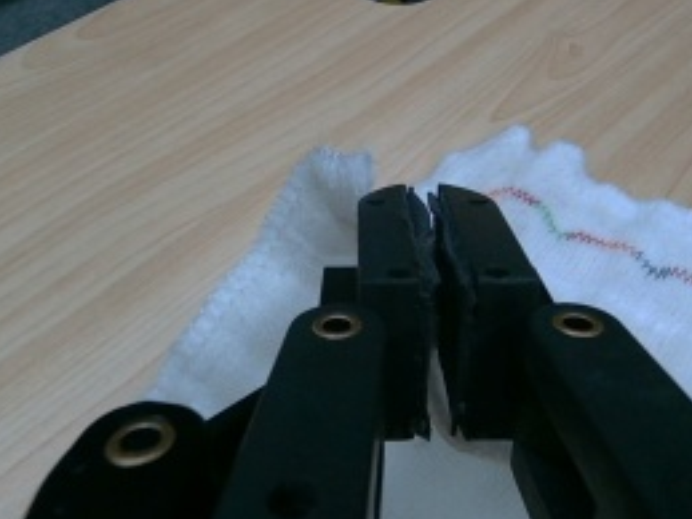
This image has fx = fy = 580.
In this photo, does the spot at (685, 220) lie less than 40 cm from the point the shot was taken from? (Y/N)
Y

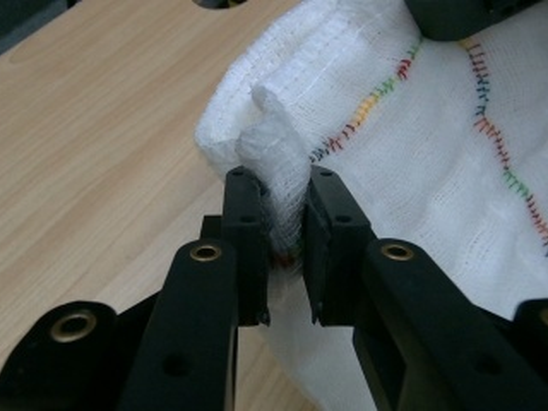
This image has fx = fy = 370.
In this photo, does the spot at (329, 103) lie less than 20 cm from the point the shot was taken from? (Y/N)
Y

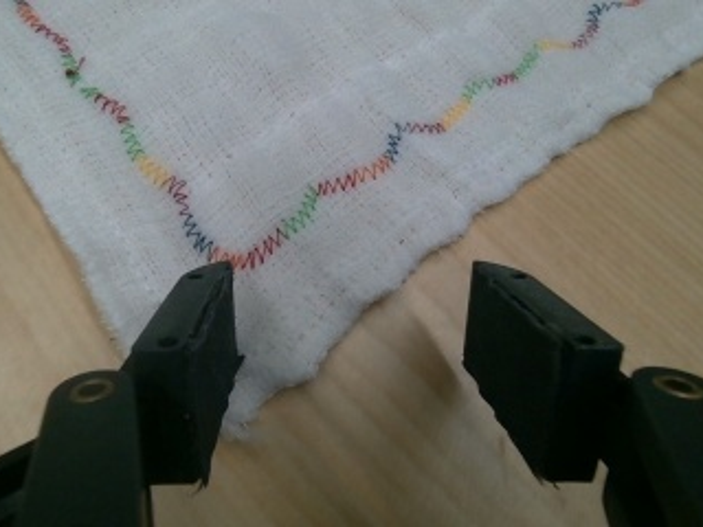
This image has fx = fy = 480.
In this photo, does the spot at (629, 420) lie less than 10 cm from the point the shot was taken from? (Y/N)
Y

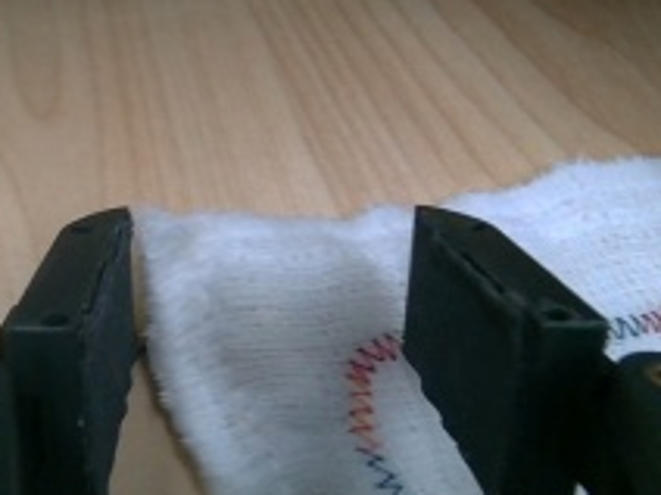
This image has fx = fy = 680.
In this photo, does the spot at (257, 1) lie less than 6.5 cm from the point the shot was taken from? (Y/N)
N

